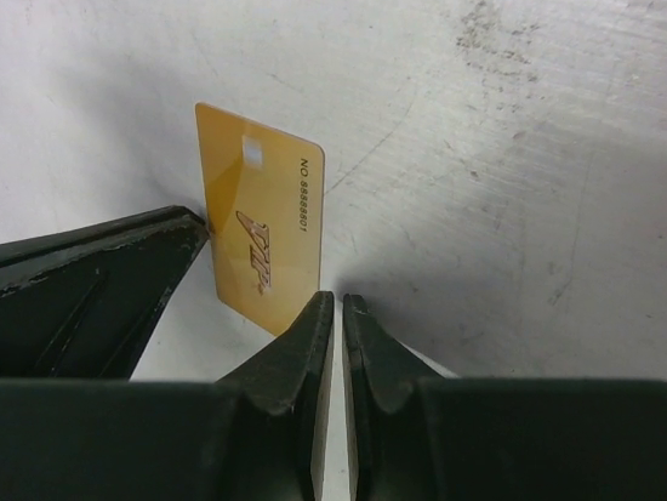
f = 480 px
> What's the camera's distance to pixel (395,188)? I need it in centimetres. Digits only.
12.0
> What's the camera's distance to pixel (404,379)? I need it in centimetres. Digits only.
8.0
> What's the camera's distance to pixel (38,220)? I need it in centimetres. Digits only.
31.0
